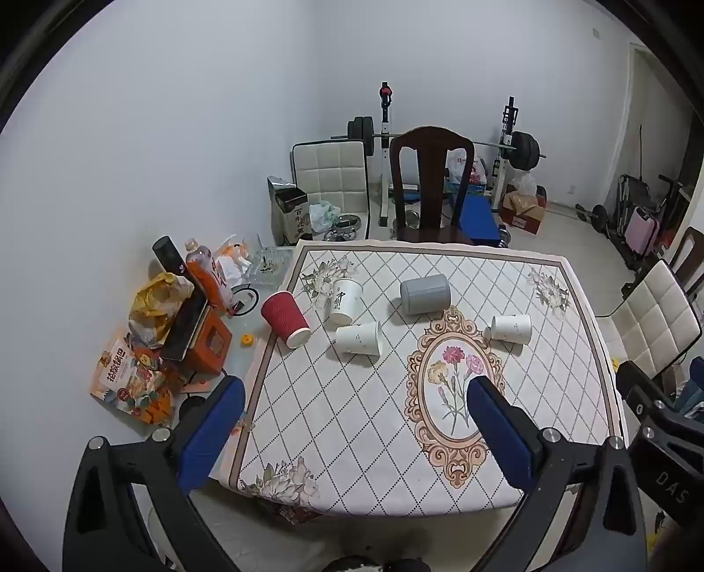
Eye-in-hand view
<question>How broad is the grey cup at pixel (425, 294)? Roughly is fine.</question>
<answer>About 113 millimeters</answer>
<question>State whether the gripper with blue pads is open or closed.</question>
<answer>The gripper is open.</answer>
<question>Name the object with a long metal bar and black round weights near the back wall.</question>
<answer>It is a barbell.</answer>
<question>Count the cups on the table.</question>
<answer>Five cups.</answer>
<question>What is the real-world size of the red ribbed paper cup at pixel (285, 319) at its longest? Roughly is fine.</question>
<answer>About 129 millimeters</answer>
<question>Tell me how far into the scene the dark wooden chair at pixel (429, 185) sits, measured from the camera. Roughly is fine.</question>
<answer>About 1230 millimeters</answer>
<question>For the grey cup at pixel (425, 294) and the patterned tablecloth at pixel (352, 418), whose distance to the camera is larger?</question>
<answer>The grey cup</answer>
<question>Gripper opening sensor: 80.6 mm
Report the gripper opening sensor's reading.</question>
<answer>The gripper opening sensor reads 80.6 mm.</answer>
